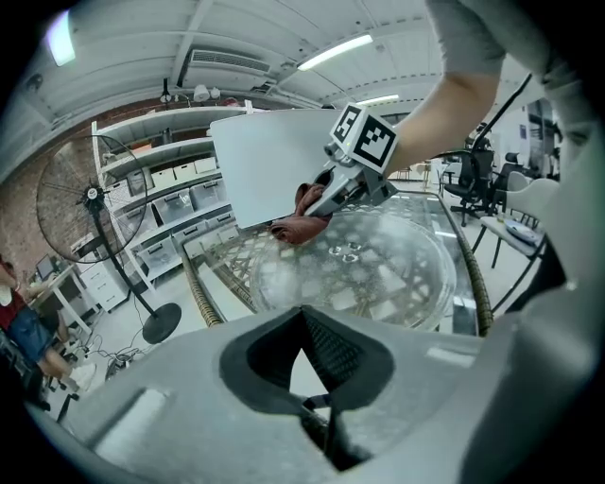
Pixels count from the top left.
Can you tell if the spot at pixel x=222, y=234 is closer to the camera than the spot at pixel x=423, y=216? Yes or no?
no
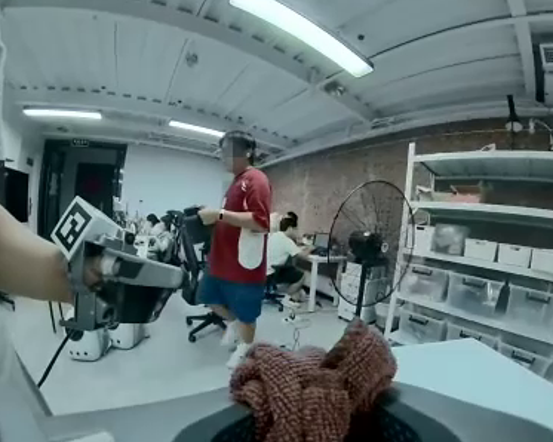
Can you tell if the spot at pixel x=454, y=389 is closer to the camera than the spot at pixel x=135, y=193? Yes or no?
yes
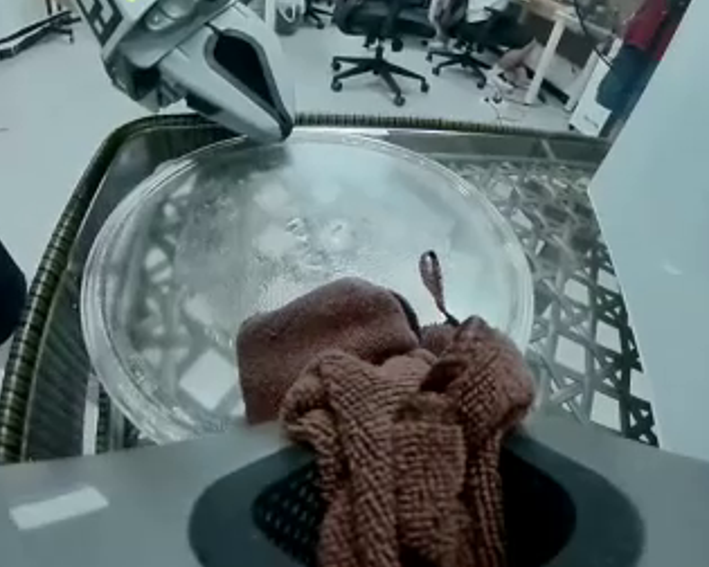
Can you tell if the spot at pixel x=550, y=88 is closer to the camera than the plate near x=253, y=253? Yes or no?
no
